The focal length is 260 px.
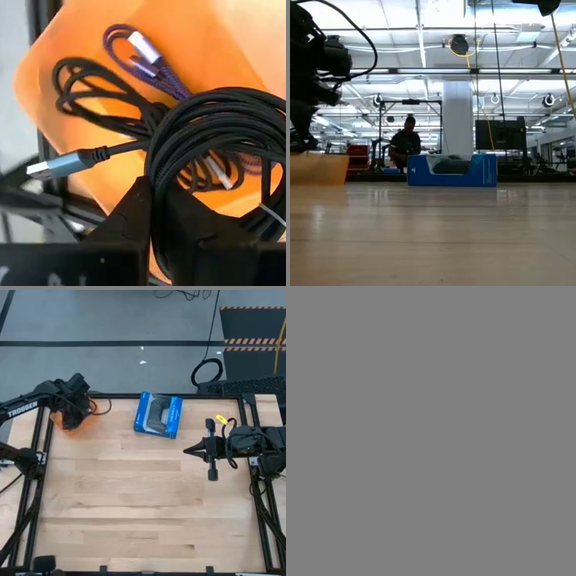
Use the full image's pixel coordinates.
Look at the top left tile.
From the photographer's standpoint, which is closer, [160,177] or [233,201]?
[160,177]

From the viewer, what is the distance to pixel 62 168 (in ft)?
0.47

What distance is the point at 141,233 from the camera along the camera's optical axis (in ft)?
0.20

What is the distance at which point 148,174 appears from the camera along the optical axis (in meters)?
0.10

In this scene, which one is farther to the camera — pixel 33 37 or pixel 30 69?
pixel 33 37

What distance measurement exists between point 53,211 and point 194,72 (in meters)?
0.19

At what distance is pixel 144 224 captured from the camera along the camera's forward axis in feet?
0.21

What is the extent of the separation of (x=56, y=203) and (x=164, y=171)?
0.19 m

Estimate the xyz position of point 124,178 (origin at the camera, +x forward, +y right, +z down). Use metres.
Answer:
(0.212, -0.016, 0.029)

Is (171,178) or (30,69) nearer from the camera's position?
(171,178)

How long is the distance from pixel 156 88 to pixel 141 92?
0.57 inches

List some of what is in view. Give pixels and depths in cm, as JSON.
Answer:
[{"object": "orange bin", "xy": [196, 47], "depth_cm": 18.0}]

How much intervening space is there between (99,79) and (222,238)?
141 mm

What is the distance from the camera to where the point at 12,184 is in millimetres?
279

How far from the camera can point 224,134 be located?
0.10m

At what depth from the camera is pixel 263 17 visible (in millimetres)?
160

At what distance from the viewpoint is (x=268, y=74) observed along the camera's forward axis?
0.17 meters

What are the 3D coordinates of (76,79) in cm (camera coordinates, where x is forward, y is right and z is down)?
(15.7, -4.1, -3.9)
